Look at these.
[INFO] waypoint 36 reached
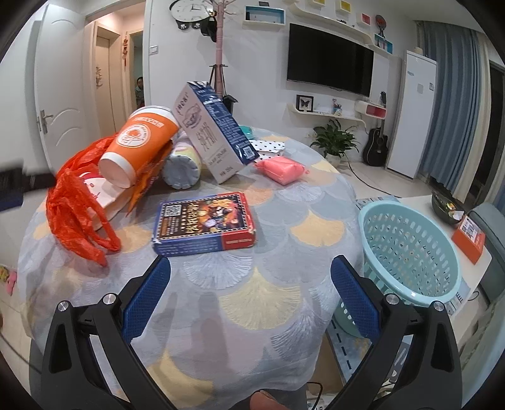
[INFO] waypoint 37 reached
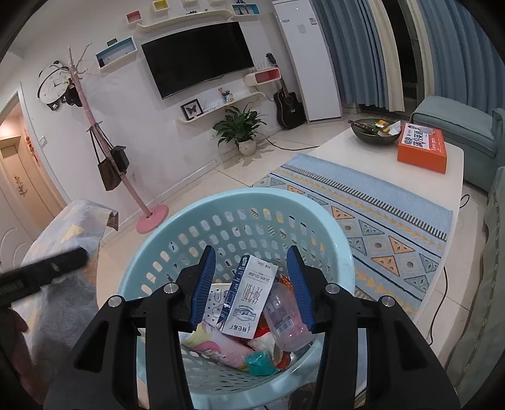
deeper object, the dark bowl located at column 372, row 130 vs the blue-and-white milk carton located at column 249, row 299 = The dark bowl.
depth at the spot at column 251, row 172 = 1722 millimeters.
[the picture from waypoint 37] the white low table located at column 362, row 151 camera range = 719 millimeters.
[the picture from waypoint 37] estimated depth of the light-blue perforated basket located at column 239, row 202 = 283 millimeters.
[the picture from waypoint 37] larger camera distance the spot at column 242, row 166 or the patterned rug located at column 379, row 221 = The spot at column 242, row 166.
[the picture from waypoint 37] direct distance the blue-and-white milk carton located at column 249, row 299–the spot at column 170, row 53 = 2005 millimeters.
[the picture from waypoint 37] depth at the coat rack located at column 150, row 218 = 1646 millimeters.
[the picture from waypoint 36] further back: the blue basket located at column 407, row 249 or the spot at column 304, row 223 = The blue basket located at column 407, row 249.
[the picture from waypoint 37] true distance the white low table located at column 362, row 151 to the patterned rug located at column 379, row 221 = 412 millimeters.
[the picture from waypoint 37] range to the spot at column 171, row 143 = 1705 millimeters.
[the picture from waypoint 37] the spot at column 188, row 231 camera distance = 296 millimeters.
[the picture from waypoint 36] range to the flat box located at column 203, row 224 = 173 millimeters.
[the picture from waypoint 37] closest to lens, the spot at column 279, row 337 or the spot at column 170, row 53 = The spot at column 279, row 337.
